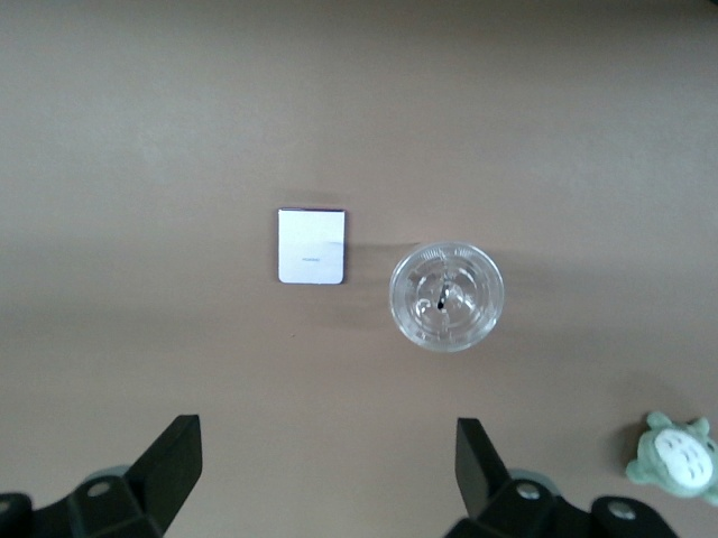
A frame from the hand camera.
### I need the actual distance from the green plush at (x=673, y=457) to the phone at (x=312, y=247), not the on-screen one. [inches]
19.1in

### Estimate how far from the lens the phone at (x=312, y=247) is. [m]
0.503m

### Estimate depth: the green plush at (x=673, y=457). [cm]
49.8cm

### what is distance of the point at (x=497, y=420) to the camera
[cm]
55.4cm

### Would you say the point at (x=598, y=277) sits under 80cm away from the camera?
yes

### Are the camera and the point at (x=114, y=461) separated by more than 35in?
no

